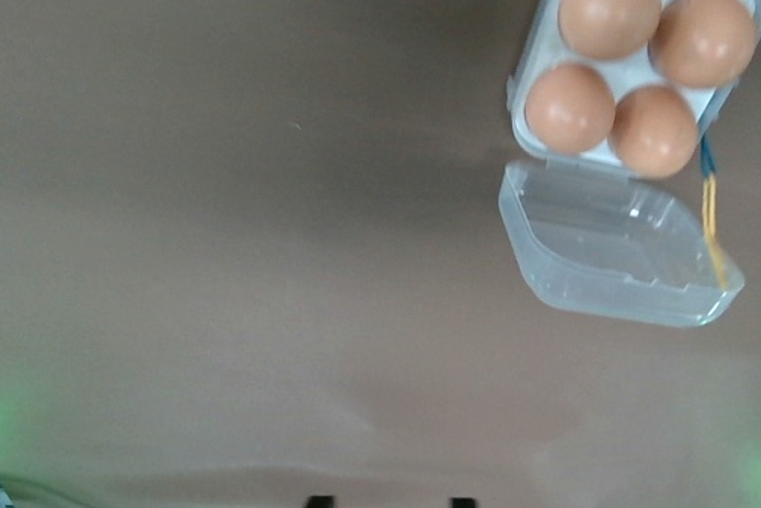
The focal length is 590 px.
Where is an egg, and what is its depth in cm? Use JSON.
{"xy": [705, 39], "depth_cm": 25.4}
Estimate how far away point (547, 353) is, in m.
0.464
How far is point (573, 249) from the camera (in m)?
0.268
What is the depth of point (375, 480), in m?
0.576
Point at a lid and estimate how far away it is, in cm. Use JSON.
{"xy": [606, 244], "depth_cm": 28.4}
